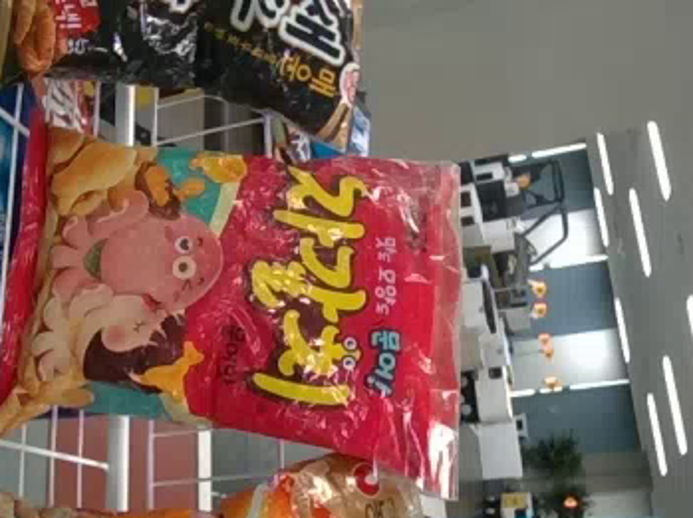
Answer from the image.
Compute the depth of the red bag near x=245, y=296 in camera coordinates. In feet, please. 1.1 feet
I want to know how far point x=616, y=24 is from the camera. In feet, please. 6.6 feet
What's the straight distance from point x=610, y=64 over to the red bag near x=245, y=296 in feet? 6.5 feet
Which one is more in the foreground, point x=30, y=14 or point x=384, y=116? point x=30, y=14
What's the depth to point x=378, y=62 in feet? 6.7 feet
